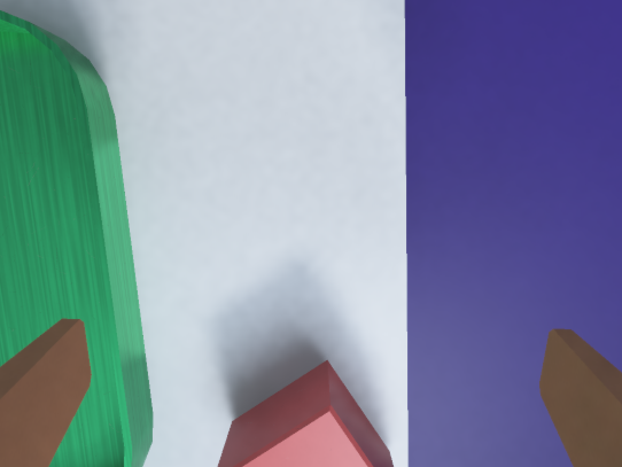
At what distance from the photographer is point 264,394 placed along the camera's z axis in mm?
207

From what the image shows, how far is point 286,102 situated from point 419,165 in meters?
0.051

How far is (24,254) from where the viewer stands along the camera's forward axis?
198mm

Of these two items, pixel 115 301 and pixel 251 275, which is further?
pixel 251 275

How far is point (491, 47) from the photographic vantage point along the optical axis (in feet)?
0.641

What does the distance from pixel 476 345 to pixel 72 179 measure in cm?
15.1

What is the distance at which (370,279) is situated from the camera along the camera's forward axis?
0.202 meters

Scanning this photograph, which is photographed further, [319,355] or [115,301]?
[319,355]

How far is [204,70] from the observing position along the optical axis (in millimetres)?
194

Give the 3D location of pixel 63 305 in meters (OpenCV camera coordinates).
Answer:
(-0.085, 0.025, 0.200)

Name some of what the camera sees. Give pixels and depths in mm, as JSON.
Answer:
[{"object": "cube", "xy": [306, 449], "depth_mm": 166}]

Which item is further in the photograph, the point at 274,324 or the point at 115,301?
the point at 274,324

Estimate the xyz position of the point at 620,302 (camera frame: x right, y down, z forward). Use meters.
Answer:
(0.110, 0.025, 0.205)

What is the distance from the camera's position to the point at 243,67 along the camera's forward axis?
194 millimetres

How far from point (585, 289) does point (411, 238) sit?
2.56 inches

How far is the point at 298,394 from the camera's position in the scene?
190 mm

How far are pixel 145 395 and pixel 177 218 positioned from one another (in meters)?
0.062

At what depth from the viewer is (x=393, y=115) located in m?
0.195
